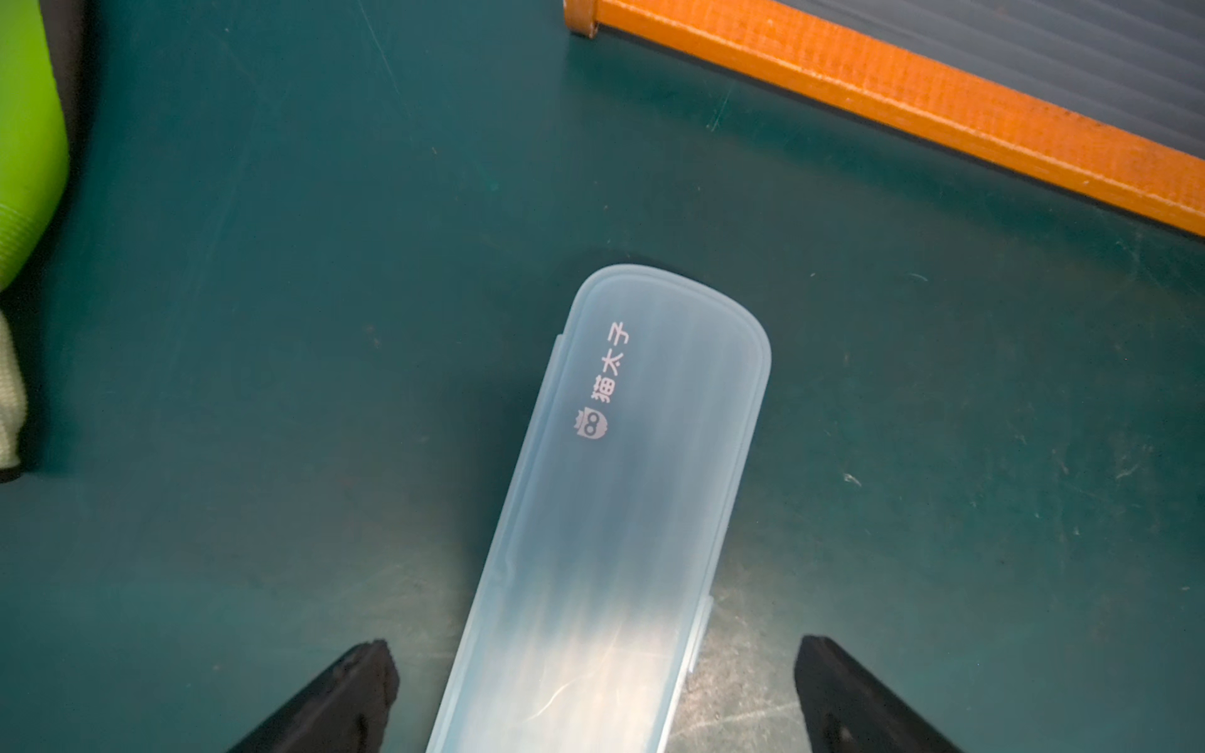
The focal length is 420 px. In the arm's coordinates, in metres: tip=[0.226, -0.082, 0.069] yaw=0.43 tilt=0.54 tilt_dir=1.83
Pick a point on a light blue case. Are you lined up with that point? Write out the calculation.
Light blue case: pixel (627, 496)
Spot straight below the gripper: (579, 565)
Gap right in the picture: about 0.018 m
Gap up in the picture: about 0.023 m
Picture right, in the arm's axes = (cos(yaw), sin(yaw)) = (cos(0.43), sin(0.43)) = (0.909, 0.417)
Picture up, in the arm's axes = (-sin(yaw), cos(yaw)) = (-0.417, 0.909)
Move = gap right * picture right + gap up * picture up = 0.018 * (0.909, 0.417) + 0.023 * (-0.417, 0.909) = (0.007, 0.028) m
Goal = tip + move = (0.226, -0.082) + (0.007, 0.028) = (0.233, -0.054) m
Length of the move = sqrt(0.007^2 + 0.028^2) = 0.029 m
Lined up (within 0.02 m)? 0.029 >= 0.02, so no
